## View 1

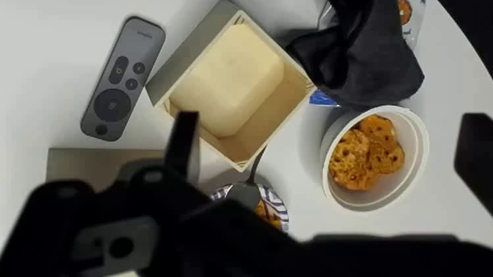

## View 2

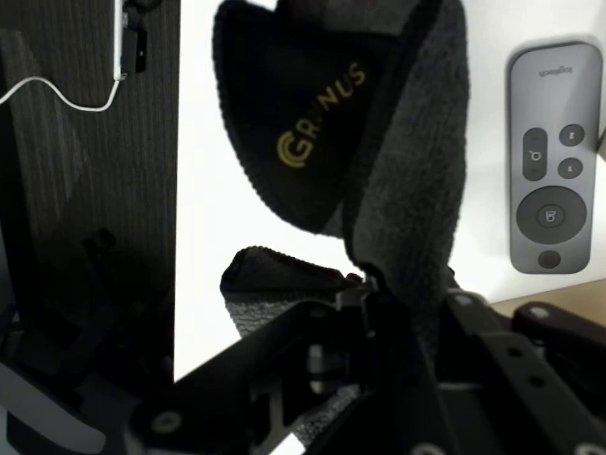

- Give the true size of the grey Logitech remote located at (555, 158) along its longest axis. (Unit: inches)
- 5.6 inches.
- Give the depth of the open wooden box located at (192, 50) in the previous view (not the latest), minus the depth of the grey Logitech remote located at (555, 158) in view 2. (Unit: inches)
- 9.0 inches.
